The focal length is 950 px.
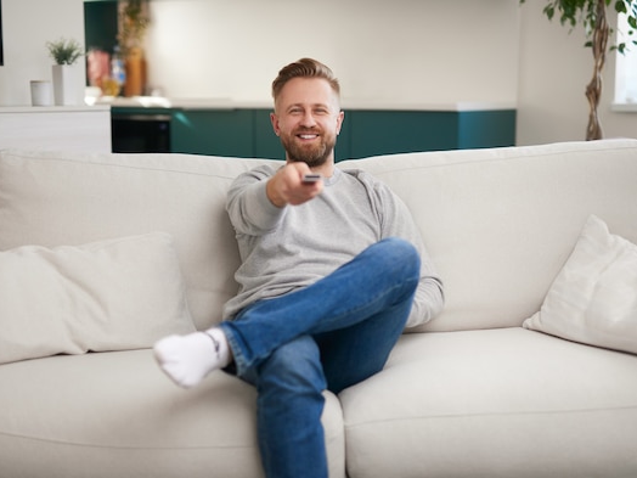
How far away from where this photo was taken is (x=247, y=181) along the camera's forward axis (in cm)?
234

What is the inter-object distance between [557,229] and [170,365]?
4.04ft

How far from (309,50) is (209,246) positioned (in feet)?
12.1

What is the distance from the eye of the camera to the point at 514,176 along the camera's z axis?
2.58 m

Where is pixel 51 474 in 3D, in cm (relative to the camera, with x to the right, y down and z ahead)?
(-53, 47, 187)

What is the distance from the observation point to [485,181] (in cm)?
256

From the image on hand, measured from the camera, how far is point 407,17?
546 centimetres

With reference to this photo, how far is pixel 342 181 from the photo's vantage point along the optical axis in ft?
7.94

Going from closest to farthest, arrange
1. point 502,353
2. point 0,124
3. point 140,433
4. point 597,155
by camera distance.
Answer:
point 140,433
point 502,353
point 597,155
point 0,124

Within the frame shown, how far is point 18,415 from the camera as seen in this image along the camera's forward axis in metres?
1.90

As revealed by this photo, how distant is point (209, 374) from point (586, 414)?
2.62 ft

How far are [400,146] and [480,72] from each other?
0.80 m

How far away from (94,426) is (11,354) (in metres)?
0.33

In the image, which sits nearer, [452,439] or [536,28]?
[452,439]

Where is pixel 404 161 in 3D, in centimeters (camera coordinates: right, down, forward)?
(23, -21, 260)

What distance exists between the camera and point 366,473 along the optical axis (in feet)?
6.36

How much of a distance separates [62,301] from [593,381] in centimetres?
121

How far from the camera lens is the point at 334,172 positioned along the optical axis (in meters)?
2.44

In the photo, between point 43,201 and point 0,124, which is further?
point 0,124

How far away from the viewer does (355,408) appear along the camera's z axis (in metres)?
1.98

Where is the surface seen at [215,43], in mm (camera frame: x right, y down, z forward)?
(-696, -1327, 6410)

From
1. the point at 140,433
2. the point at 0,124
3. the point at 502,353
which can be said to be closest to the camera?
the point at 140,433
